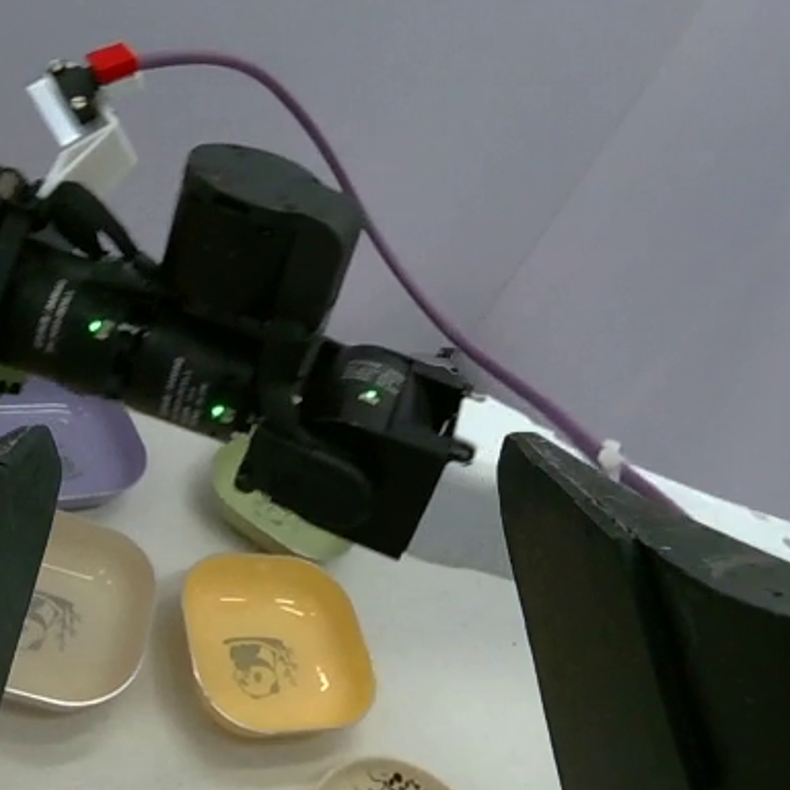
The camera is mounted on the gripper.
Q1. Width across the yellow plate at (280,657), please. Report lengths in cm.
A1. 13.1 cm

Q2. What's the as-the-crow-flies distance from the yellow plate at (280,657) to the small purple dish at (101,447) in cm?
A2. 23.0 cm

